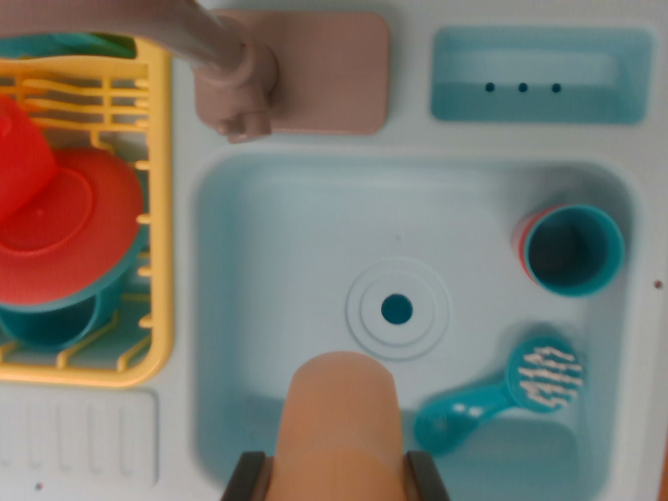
Depth of the tan rounded plastic bottle at <342, 423> from the viewer? No need to be exact. 0.13 metres
Depth of the pale blue toy sink at <261, 240> from the viewer? No need to be exact. 0.36 metres
Depth of the teal scrubbing brush at <501, 395> from the viewer? No need to be exact. 0.35 metres
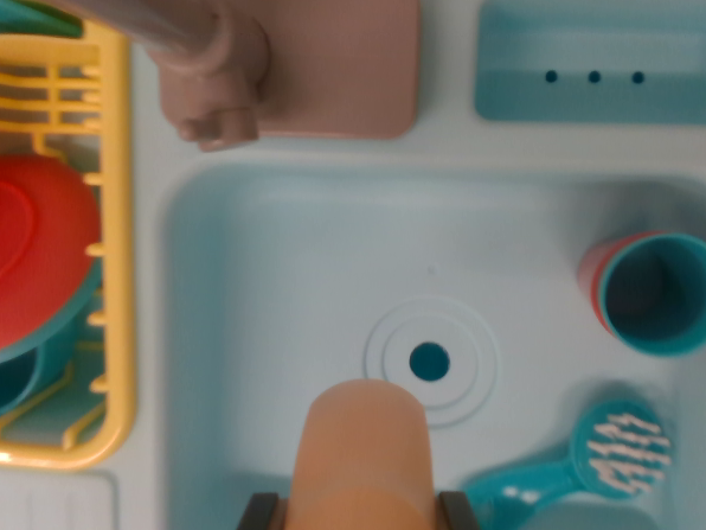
Depth of pixel <173, 219> from the viewer? No need to be exact. 0.27 metres
Depth of the teal brush at <594, 457> from the viewer? No need to be exact. 0.29 metres
Depth of the pinkish faucet at <214, 63> from the viewer? No need to be exact. 0.19 metres
